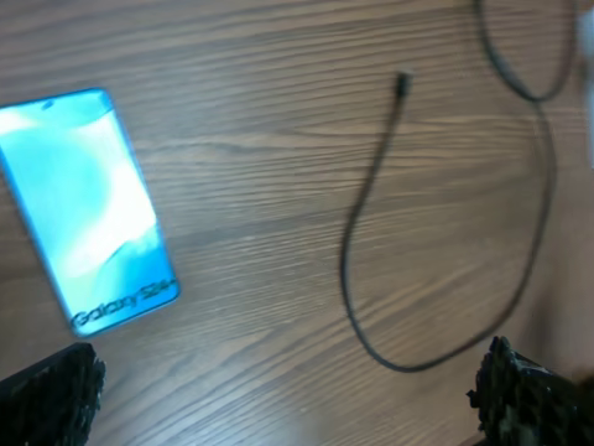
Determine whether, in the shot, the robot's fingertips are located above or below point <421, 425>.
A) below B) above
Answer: B
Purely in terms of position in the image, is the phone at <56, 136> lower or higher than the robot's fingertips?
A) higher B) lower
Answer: A
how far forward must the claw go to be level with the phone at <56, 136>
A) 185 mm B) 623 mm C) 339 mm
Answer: A
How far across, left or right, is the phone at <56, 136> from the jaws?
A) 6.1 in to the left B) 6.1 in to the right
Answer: A
